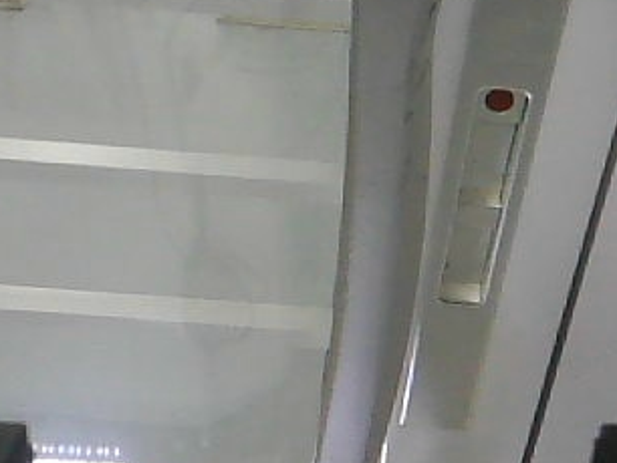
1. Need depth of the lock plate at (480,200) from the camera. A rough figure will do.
0.34 m
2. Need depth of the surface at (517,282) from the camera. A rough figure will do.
0.36 m
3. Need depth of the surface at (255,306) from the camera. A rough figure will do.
0.39 m
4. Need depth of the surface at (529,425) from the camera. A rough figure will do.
0.40 m
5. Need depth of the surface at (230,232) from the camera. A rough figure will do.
0.37 m
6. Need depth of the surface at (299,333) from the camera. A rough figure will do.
0.40 m
